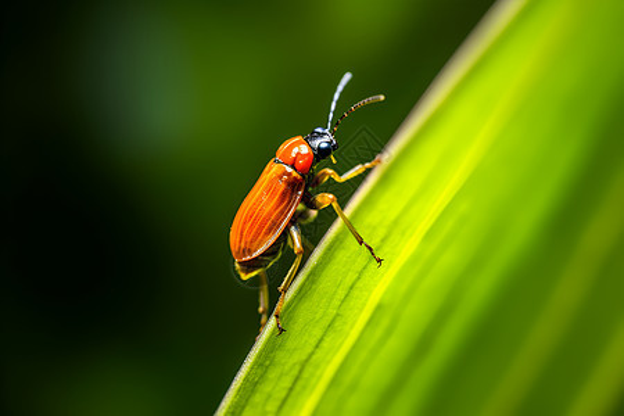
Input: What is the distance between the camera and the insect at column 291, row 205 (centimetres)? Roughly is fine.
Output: roughly 4 centimetres
